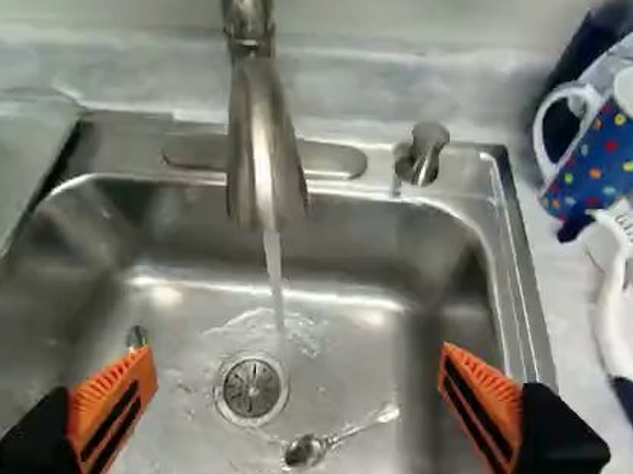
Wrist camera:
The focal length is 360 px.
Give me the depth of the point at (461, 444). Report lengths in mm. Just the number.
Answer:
385
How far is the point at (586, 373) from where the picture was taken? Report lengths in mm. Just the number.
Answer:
349
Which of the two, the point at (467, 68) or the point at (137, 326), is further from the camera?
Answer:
point at (137, 326)
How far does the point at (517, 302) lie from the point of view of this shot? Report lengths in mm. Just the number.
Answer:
388
